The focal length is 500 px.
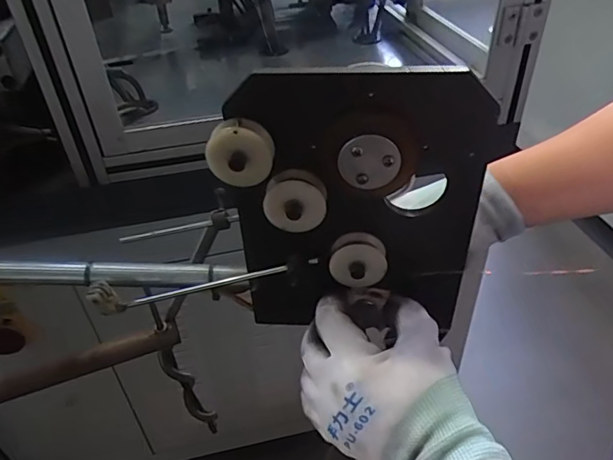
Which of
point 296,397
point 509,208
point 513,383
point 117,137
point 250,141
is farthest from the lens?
point 513,383

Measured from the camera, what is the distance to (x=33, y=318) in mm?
773

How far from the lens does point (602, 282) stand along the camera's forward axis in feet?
4.82

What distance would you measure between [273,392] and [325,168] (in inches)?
32.46

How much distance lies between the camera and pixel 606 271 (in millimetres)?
1471

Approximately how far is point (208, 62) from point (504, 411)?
124.9cm

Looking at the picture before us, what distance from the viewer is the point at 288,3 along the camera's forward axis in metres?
1.22

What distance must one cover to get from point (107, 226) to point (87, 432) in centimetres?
46.5

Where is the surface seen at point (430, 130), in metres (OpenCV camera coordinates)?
(0.071, -0.057, 0.287)

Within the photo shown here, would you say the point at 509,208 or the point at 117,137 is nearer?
the point at 509,208

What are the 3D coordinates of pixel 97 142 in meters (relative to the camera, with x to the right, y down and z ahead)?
(-0.267, -0.111, 0.637)

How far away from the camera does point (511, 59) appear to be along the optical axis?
674 mm

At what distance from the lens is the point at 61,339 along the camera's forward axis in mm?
809

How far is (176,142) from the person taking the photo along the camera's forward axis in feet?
2.16

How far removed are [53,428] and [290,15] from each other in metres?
1.00

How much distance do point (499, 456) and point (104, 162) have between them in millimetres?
571

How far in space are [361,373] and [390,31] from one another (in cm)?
96.6

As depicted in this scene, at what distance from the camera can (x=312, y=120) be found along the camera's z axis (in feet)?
0.94

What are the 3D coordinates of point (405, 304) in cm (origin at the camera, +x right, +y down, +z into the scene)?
(6.9, 5.2, 34.6)

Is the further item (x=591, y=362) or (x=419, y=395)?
(x=591, y=362)

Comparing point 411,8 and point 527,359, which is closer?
point 411,8

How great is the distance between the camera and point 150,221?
2.373ft

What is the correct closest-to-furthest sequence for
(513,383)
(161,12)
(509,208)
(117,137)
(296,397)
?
(509,208) → (117,137) → (296,397) → (161,12) → (513,383)
